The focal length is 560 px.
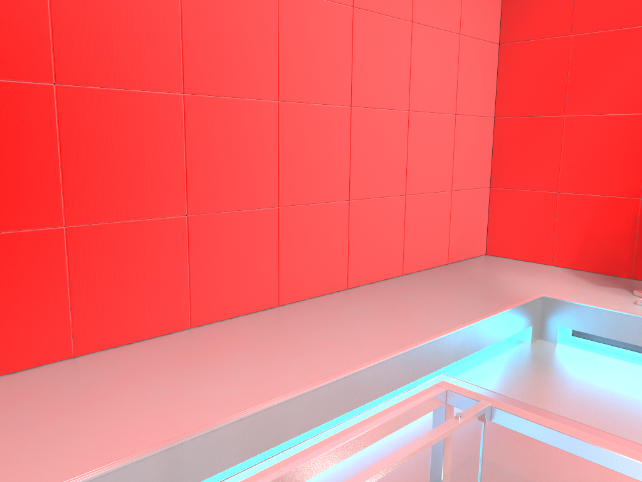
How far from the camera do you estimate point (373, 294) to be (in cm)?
303

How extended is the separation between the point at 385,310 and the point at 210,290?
0.86 m

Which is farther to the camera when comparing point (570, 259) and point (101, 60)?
point (570, 259)

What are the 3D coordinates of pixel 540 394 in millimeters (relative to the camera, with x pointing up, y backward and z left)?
(-663, -2403, -950)

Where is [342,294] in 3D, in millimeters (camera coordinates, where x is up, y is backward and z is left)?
(-291, -3019, -117)

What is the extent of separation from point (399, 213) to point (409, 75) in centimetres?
81

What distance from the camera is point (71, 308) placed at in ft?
6.78

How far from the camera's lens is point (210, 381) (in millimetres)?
1910

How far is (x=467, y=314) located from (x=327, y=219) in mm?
856

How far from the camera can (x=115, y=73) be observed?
2.07 m

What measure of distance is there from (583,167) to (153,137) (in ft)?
8.92

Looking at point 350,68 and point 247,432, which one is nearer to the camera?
point 247,432

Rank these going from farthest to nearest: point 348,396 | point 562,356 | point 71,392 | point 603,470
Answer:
point 562,356, point 348,396, point 71,392, point 603,470

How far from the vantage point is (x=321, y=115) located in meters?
2.81

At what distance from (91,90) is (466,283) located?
2269mm

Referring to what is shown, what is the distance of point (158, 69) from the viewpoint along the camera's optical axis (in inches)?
85.8

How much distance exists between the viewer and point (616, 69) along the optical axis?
3369 millimetres

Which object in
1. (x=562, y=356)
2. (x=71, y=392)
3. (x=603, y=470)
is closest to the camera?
(x=603, y=470)

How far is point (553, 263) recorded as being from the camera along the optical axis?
3.79m

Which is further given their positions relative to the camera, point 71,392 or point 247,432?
point 71,392

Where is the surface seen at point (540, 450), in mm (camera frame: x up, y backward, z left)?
(-259, -686, -270)

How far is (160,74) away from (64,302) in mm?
944

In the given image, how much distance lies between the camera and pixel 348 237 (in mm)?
3076
